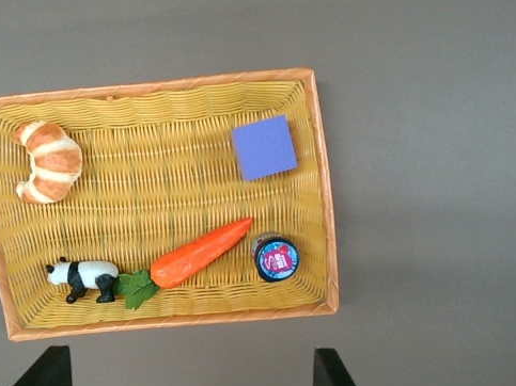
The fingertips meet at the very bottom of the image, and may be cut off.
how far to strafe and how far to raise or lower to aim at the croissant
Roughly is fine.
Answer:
179 millimetres left, then 108 millimetres up
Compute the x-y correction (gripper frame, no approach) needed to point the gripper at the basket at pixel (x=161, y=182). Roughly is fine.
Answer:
62 millimetres left, then 73 millimetres up
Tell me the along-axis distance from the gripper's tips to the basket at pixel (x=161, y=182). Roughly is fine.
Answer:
372 millimetres
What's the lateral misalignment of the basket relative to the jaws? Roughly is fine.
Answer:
62 millimetres left
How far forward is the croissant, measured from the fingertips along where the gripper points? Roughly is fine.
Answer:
325 millimetres
